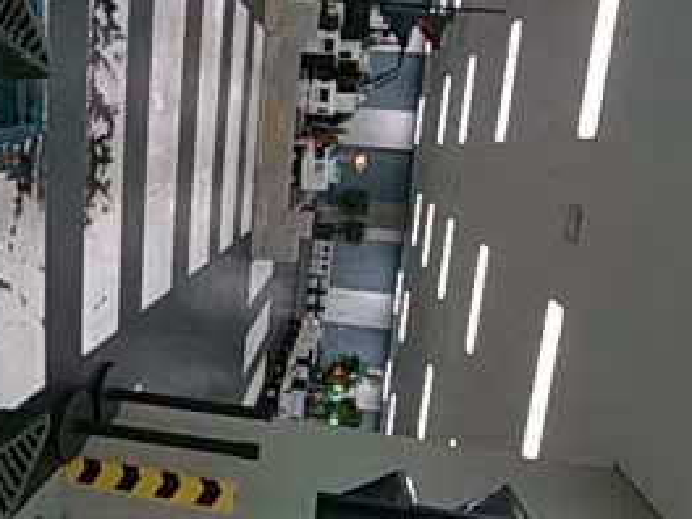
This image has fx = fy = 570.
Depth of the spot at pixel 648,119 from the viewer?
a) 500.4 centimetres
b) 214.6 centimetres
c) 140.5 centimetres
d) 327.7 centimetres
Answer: d
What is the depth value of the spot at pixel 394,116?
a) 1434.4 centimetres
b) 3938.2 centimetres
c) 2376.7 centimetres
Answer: a
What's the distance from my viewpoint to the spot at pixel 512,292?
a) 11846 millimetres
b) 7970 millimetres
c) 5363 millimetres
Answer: c
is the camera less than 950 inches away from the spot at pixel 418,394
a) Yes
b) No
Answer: a
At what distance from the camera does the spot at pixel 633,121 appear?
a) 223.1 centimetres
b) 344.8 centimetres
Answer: b
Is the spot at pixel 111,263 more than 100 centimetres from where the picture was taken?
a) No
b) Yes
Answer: b
